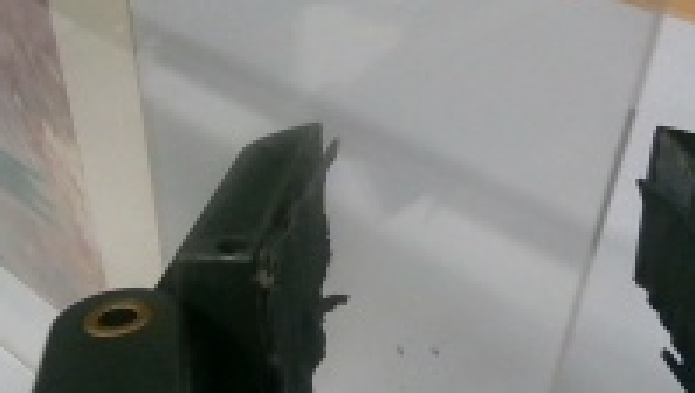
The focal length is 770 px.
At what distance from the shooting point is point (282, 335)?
0.074 metres

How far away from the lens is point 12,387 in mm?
270

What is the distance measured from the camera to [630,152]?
11.98 inches

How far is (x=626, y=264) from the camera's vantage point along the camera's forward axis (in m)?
0.271
